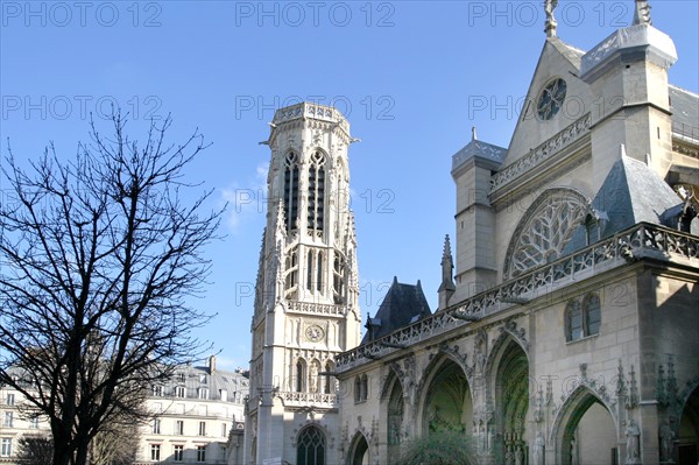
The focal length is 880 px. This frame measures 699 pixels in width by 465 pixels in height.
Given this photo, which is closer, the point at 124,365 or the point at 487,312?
the point at 124,365

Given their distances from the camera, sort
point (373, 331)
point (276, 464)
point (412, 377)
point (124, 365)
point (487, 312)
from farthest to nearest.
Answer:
1. point (276, 464)
2. point (373, 331)
3. point (412, 377)
4. point (487, 312)
5. point (124, 365)

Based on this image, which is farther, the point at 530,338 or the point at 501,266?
the point at 501,266

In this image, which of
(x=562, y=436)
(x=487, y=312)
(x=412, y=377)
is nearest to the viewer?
(x=562, y=436)

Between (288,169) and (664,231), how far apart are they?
136 ft

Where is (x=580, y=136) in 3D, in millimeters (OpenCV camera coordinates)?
(6498, -2684, 24656)

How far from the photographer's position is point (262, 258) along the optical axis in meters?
58.3

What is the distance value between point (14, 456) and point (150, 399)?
36.9 feet

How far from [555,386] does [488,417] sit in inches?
128

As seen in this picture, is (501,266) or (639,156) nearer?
(639,156)

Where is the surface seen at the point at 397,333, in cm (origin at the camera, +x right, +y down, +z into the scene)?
(146, 307, 2658)

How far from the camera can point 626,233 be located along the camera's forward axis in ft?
55.8

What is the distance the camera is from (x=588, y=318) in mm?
17922

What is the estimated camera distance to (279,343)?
51312 millimetres

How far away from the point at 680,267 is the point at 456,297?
40.3ft

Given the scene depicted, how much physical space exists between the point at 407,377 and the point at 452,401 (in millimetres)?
1488

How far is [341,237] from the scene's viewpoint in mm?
56125

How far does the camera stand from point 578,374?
17.7 m

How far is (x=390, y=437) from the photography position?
2680cm

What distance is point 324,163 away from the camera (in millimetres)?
57094

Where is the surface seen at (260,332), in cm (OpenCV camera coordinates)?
(-566, 636, 5572)

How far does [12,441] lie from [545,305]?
61636mm

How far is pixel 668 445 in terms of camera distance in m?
15.6
